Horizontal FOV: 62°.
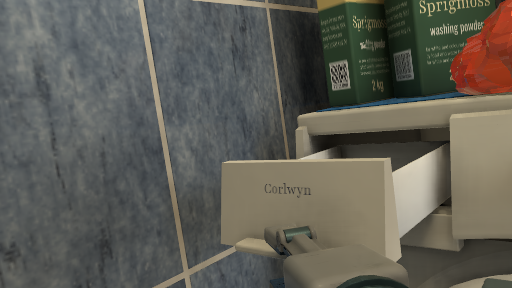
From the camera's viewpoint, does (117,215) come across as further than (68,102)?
Yes

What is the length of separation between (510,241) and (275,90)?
1.237 feet

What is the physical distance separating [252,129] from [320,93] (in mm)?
195

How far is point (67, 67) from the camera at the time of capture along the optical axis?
422 millimetres

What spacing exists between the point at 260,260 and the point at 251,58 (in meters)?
0.29

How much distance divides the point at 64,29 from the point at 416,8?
0.39 meters

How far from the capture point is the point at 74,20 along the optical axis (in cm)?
42.9

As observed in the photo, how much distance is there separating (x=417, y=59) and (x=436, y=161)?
14.3 centimetres

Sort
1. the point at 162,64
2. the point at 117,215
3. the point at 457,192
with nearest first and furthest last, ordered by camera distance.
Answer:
the point at 457,192 → the point at 117,215 → the point at 162,64

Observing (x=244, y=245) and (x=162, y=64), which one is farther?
(x=162, y=64)

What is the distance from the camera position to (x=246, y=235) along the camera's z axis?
0.41 meters

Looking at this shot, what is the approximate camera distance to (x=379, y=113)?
485 mm

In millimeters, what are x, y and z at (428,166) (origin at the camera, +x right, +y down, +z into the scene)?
(170, 22, 420)

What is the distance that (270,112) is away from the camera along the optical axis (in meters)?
0.65

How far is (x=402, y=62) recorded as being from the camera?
546 millimetres

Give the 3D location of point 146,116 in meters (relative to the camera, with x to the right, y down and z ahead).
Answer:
(-0.125, -0.031, 0.488)

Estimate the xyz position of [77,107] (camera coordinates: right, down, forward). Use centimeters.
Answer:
(-17.9, -3.7, 42.8)

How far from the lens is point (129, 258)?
46.4 centimetres

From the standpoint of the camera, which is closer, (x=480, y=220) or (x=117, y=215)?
(x=480, y=220)

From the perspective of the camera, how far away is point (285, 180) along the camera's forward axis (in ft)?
1.24

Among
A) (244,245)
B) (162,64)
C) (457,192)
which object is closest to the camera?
(244,245)

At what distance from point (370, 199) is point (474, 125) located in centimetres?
16.3

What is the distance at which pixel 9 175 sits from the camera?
0.38 metres
